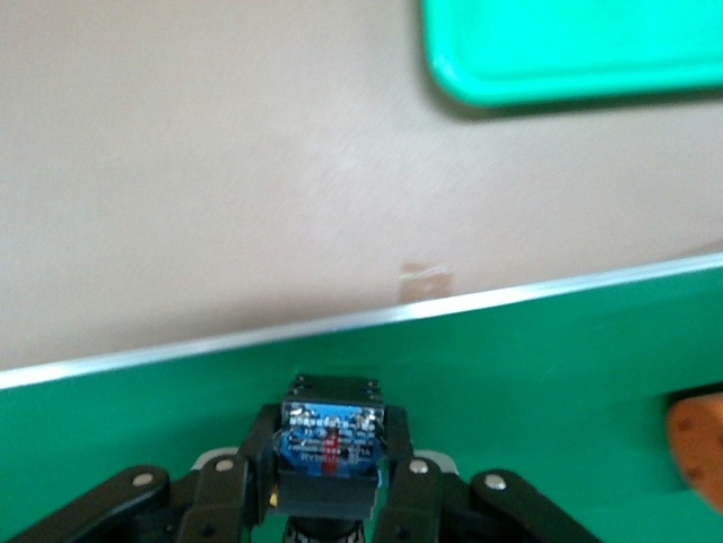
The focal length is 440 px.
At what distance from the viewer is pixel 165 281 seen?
0.801ft

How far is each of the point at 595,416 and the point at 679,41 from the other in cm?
21.5

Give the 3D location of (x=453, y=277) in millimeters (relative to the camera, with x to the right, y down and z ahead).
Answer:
(51, 3, 251)

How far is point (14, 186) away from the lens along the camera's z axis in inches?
9.29

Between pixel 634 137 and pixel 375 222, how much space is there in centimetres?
15.6

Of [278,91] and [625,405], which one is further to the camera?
[278,91]

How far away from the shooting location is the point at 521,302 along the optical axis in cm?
18.0

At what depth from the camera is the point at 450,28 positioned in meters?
0.217

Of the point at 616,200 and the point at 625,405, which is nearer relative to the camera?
the point at 625,405

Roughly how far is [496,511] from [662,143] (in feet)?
0.798

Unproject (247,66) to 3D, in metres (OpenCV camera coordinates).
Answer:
(-0.063, -0.112, 0.236)

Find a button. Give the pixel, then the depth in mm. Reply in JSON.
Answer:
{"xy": [703, 448], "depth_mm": 175}

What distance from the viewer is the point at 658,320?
183 mm

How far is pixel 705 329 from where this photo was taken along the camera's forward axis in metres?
0.184

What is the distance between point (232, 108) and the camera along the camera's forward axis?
9.35 inches

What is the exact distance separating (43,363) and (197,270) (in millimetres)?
102

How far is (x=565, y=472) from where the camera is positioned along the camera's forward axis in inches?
7.39
